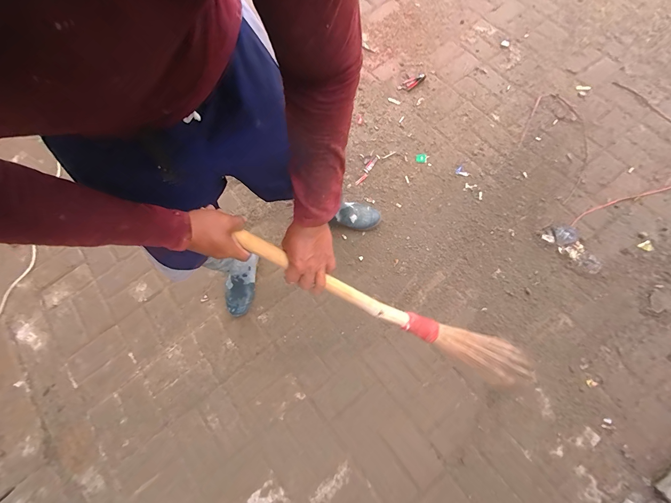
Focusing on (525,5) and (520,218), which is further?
(525,5)

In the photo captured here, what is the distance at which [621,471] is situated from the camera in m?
0.90

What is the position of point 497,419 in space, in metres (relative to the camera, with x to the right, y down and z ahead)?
(0.520, 0.541, 0.961)

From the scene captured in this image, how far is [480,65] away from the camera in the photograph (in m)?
1.41

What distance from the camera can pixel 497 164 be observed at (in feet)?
4.05

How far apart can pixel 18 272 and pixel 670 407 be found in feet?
8.08

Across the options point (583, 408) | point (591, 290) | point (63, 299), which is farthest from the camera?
point (63, 299)

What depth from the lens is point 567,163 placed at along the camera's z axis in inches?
47.73

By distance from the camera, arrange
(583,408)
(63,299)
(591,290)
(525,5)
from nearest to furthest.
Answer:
1. (583,408)
2. (591,290)
3. (63,299)
4. (525,5)

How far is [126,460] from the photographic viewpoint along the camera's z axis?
3.218 feet

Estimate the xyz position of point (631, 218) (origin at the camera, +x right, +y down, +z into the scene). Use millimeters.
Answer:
(1123, -125, 1136)

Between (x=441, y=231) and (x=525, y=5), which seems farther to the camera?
(x=525, y=5)

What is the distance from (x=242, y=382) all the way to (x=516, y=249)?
3.583 ft

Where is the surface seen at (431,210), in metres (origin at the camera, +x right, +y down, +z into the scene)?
(0.379, -0.160, 1.177)

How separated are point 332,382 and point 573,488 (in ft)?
2.55

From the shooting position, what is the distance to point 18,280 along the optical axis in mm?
1248

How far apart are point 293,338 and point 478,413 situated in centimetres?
65.3

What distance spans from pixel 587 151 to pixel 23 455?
239.0 centimetres

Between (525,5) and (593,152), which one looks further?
(525,5)

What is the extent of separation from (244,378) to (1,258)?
122.5 centimetres

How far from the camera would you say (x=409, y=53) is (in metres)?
1.48

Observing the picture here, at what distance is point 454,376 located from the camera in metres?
1.00

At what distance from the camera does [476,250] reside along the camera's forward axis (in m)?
1.12
